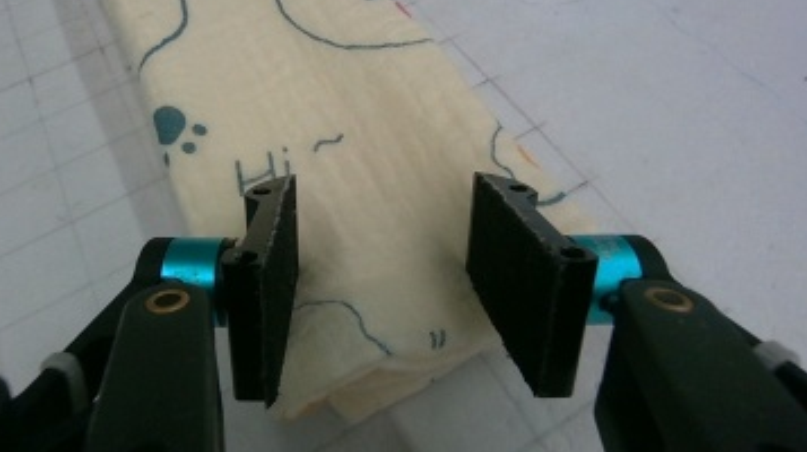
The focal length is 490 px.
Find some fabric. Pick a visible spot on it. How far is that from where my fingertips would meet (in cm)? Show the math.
Where the fingertips would meet: at (372, 227), depth ≈ 11.2 cm
Fabric: at (304, 84), depth ≈ 12.7 cm
Ahead = object depth - fingertip depth = 12.7 - 11.2 = 1.5 cm
Right of the fingertips ≈ -1.7 cm
Down from the fingertips ≈ -3.6 cm
Straight-line distance = √(ahead² + right² + down²) = √(1.5² + (-1.7)² + (-3.6)²) = 4.3 cm
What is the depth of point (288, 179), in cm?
9.3
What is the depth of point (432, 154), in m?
0.11
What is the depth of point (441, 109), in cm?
11.5
